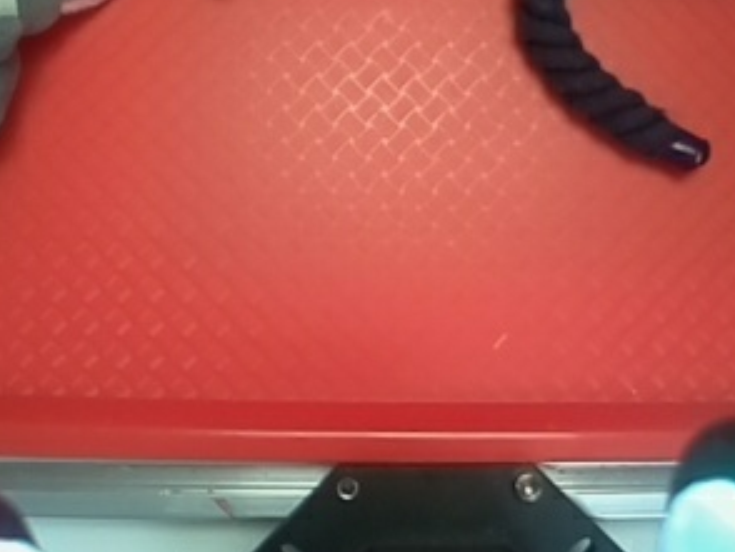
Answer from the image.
Point to the red tray, then give the depth in m.
column 363, row 338, 0.282 meters
If I'm looking through this camera, how far away is pixel column 103, row 261?
0.282 meters, roughly.
